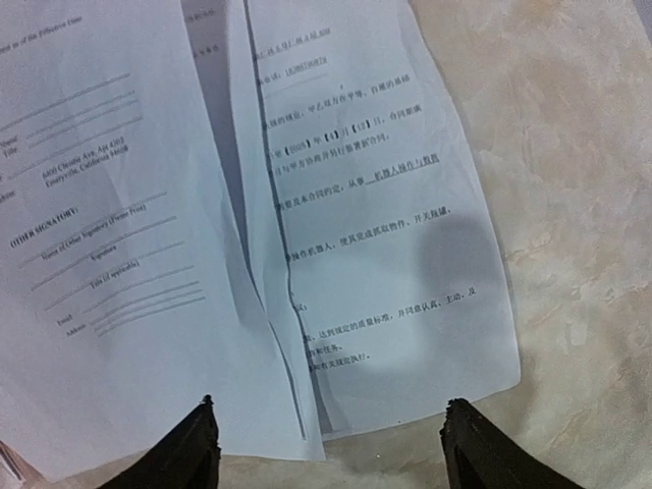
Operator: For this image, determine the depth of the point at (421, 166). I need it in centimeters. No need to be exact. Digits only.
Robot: 17
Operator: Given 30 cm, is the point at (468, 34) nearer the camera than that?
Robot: Yes
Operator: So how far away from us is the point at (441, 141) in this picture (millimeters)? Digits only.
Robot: 167
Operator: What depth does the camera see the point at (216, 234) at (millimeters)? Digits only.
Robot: 182
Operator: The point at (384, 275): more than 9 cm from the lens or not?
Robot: Yes
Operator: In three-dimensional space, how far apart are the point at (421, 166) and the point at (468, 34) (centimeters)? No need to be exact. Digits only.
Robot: 9
